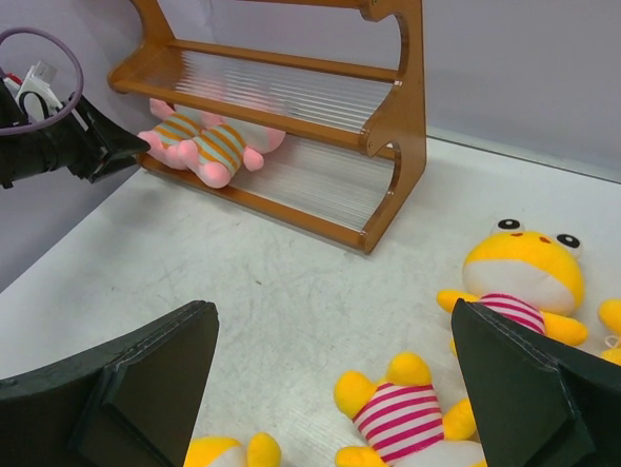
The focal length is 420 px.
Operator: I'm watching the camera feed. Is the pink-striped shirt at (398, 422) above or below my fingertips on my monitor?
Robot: below
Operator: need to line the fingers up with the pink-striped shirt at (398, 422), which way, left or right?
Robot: right
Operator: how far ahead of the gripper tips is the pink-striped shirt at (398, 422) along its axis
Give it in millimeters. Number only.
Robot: 38
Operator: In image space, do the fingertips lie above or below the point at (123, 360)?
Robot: above
